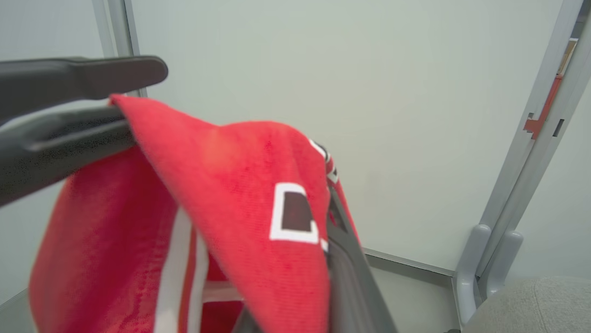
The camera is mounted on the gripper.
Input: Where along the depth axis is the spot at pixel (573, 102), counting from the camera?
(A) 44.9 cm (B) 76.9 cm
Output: A
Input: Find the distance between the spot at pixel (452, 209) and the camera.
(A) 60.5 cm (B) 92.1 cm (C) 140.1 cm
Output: A
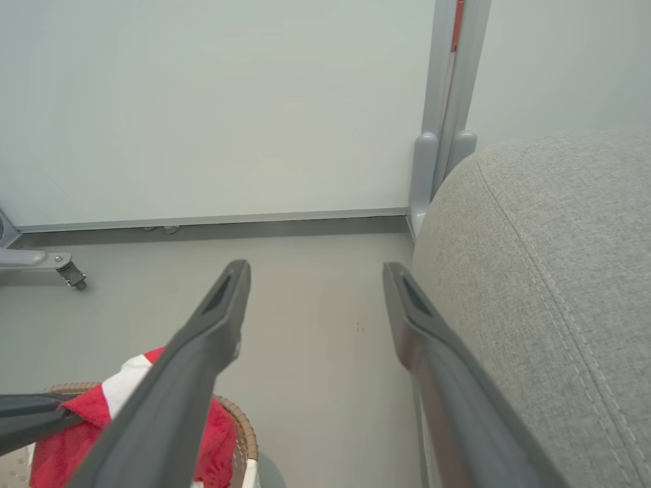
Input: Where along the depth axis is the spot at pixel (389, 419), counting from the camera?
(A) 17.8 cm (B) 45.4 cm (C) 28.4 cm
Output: B
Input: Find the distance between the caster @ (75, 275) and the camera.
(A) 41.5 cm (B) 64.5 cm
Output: B
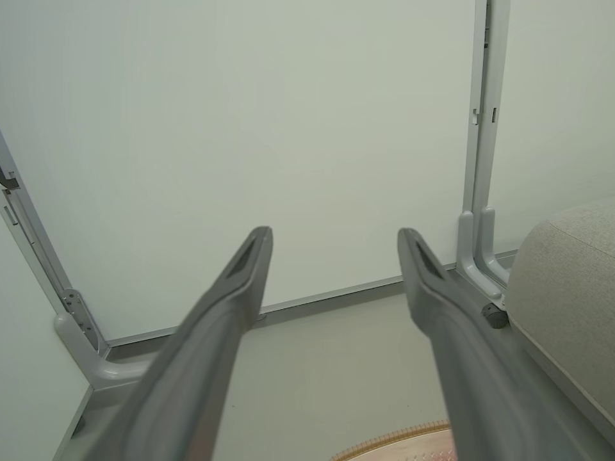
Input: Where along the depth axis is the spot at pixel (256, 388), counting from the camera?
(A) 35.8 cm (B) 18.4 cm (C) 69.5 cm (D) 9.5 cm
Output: C
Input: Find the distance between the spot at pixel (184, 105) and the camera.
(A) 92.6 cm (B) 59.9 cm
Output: B
